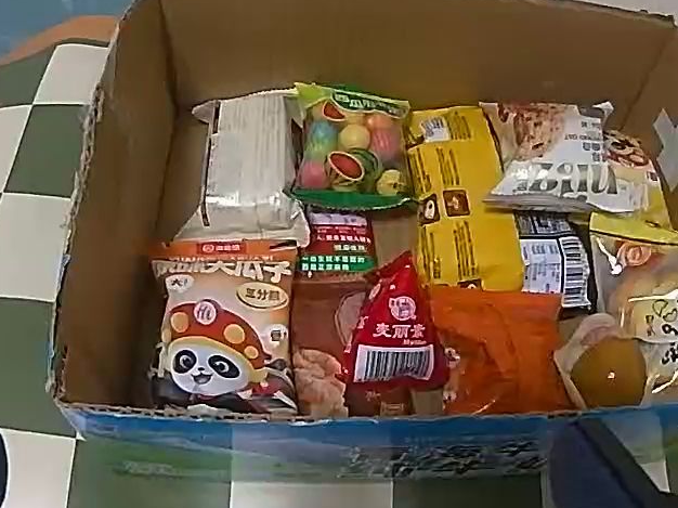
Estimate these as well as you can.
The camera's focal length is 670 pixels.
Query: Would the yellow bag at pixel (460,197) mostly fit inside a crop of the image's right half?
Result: yes
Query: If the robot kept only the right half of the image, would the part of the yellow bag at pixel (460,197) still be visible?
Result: yes
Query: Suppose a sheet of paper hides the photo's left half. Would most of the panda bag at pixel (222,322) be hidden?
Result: yes
